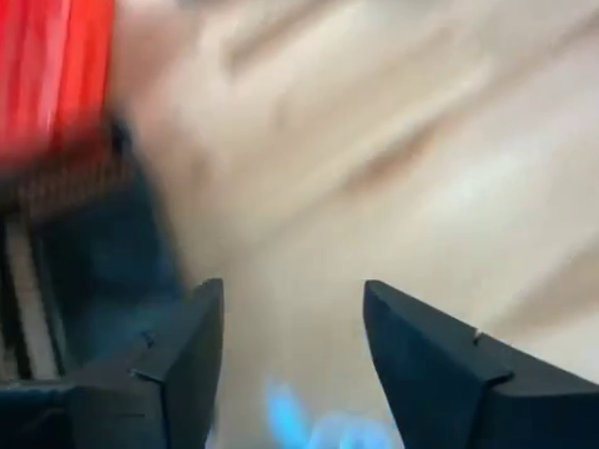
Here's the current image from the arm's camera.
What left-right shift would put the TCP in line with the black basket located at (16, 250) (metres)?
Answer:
About 0.152 m to the left, I think.
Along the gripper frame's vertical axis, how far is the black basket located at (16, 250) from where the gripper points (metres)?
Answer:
Shift 0.038 m down.
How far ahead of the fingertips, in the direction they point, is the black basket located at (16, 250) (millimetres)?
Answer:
Around 122 mm forward.
